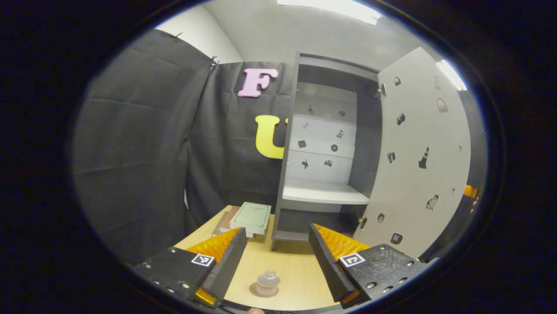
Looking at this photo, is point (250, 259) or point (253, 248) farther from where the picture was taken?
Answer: Point (253, 248)
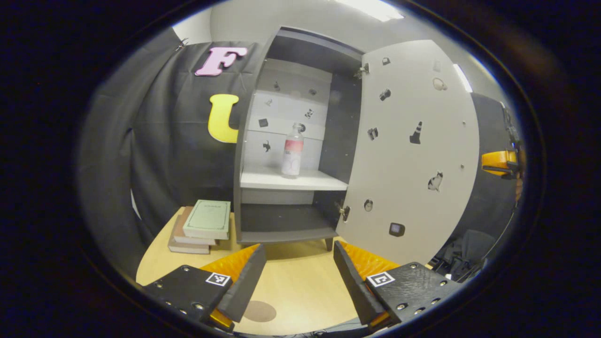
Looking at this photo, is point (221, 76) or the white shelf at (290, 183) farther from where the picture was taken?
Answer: Point (221, 76)
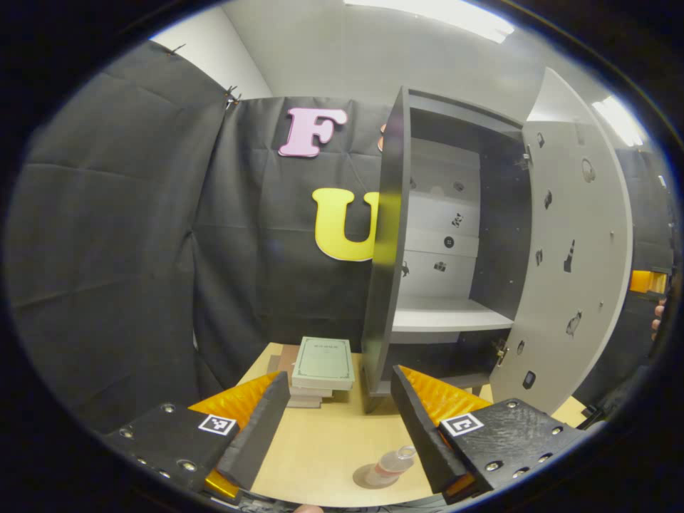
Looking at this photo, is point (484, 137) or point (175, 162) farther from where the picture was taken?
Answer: Point (175, 162)
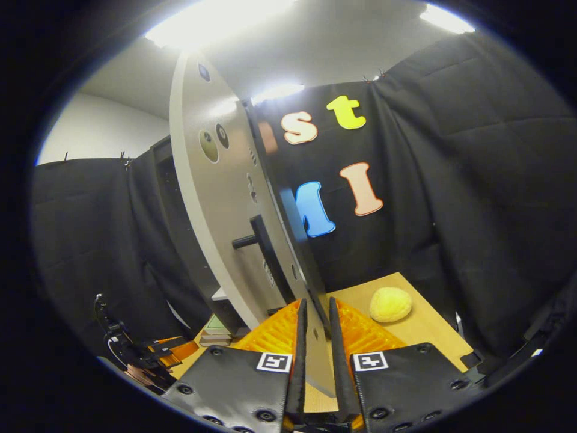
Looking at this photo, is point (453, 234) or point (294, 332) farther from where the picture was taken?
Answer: Point (453, 234)
